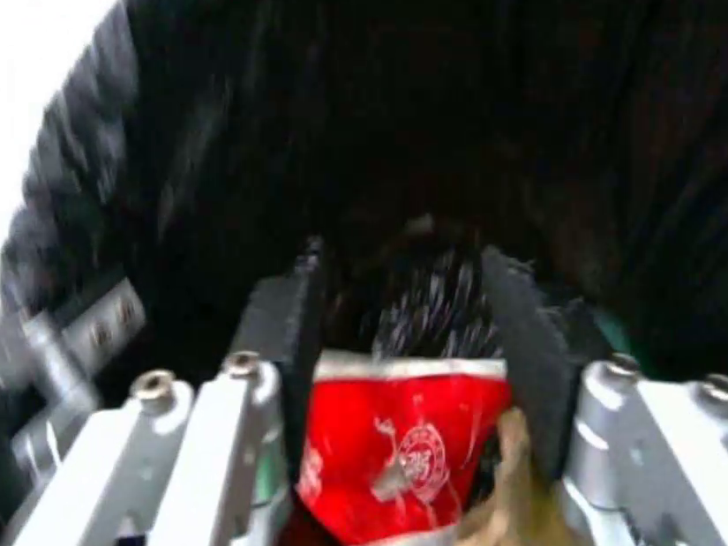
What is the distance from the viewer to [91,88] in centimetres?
13.5

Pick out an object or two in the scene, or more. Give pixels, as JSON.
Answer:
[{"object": "red-and-white packet", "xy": [394, 455]}]

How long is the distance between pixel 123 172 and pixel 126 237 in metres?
0.016

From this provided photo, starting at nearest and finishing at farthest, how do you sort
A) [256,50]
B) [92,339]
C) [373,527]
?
[92,339], [256,50], [373,527]

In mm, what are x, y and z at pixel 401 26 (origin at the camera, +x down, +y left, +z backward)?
(-79, -16, -184)

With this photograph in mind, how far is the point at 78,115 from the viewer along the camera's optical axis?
0.135m

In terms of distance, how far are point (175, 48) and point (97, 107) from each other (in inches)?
1.15

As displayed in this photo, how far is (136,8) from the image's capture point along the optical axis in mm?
138

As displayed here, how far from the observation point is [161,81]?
5.77 inches

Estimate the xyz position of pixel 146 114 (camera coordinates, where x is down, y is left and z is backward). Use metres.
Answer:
(-0.040, 0.073, -0.144)

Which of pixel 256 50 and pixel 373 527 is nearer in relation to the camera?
pixel 256 50

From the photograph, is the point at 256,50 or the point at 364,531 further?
the point at 364,531

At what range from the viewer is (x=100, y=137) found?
137mm

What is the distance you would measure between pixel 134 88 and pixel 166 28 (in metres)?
0.019

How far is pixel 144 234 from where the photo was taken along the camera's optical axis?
0.498 feet

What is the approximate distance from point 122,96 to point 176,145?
0.022 m

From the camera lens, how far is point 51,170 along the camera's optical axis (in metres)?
0.132

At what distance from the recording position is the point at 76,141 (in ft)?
0.442
